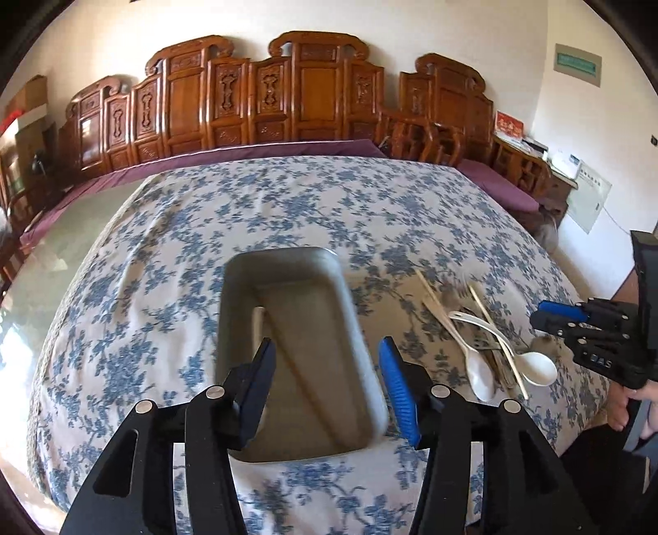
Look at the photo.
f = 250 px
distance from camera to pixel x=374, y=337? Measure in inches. It's 10.5 in away.
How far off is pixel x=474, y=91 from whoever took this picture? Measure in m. 1.063 m from the camera.
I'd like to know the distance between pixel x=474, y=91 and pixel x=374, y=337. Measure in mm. Roughly 1724 mm.
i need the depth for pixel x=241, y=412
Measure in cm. About 7.0 cm.
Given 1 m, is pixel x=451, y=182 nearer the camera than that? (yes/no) yes
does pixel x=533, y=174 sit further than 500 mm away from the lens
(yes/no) yes
